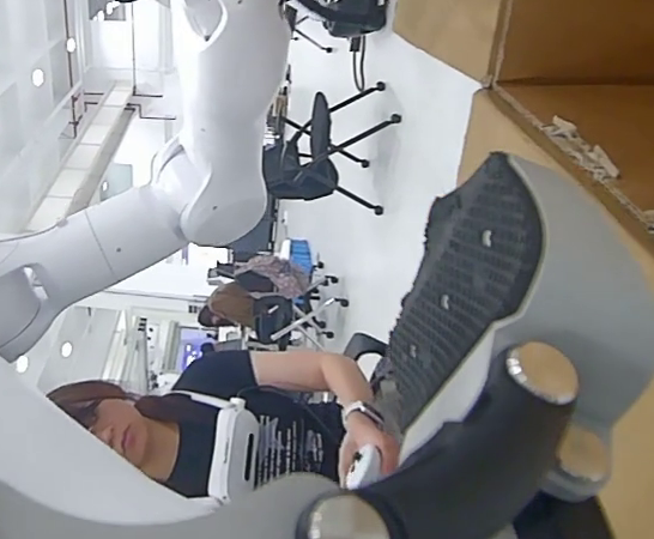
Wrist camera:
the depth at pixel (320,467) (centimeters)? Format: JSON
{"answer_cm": 112}
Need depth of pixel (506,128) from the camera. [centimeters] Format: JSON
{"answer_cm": 32}
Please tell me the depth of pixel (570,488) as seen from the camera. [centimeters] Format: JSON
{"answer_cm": 9}
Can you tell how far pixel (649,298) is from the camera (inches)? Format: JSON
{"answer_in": 4}
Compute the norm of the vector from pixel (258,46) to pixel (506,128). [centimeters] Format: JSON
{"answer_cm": 18}
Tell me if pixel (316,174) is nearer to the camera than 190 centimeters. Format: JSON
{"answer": false}
